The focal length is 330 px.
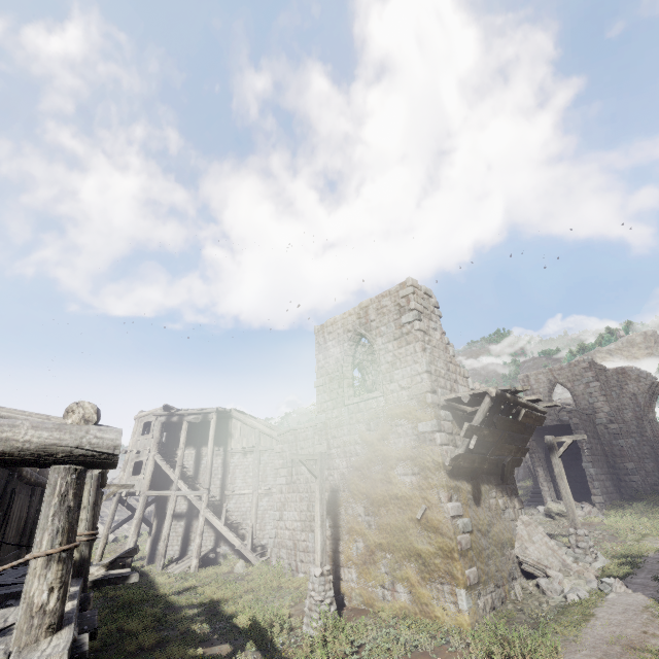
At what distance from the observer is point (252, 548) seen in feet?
65.9

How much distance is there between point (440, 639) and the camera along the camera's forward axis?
849cm

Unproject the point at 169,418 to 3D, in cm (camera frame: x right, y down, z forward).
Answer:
(-1206, 671, 2483)

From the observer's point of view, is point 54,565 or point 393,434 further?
point 393,434

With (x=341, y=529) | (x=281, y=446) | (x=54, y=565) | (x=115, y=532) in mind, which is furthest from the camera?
(x=115, y=532)

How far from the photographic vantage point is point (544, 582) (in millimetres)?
10703

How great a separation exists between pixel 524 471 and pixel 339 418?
55.7 meters

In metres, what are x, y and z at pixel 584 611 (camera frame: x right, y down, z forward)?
(6.81, 7.53, 8.80)

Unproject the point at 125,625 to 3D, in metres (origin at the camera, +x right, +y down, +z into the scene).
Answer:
(-7.44, 10.78, 12.00)

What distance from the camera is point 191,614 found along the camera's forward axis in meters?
13.0

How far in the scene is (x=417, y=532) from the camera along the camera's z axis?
1044 cm

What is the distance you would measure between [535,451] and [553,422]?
257 cm

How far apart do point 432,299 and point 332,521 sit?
10050 millimetres

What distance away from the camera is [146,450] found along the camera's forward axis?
24.0m

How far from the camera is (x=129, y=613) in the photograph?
43.0 feet

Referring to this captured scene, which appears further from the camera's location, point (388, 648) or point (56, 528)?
point (388, 648)

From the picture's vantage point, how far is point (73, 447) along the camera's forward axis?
14.7 feet

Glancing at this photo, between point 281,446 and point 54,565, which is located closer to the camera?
point 54,565

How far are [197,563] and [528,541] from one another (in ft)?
60.7

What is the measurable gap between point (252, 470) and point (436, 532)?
672 inches

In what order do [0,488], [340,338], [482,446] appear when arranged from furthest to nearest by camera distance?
[340,338] > [482,446] > [0,488]

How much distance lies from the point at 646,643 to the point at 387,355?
9657 mm

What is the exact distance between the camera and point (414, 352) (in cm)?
1245
